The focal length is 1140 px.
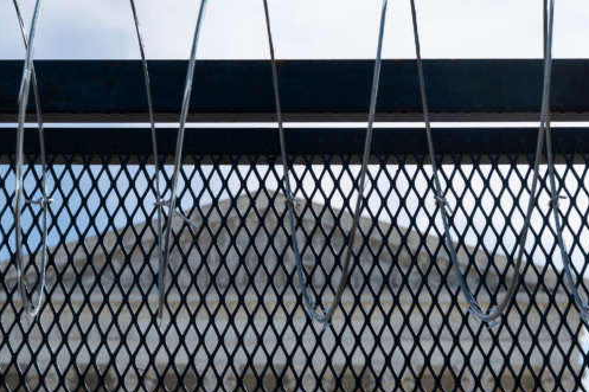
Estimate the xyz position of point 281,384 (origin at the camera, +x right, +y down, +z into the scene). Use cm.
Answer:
(-3, 40, 241)

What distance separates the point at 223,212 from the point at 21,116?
0.67 metres

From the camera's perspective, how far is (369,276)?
106 inches

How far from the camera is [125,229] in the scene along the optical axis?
114 inches

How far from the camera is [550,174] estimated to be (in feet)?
8.57

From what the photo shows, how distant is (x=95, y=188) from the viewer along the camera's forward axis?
285 centimetres

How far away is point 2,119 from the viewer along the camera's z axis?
2.72 m

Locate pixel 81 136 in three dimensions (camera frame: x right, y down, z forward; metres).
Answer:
(-0.53, -0.15, 2.83)

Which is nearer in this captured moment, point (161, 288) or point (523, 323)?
point (161, 288)

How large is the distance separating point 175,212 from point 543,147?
93cm

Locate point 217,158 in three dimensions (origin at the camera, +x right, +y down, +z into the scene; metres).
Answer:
(-0.19, -0.09, 2.80)

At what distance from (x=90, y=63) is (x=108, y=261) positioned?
55cm

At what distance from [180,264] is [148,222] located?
137 millimetres

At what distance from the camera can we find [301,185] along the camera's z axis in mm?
2783

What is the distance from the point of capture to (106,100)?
8.82 ft

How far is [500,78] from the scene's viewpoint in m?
2.65

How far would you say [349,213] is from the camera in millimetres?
2939

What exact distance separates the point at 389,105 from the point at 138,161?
646mm

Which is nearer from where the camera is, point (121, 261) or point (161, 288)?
point (161, 288)

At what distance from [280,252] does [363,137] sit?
35 cm
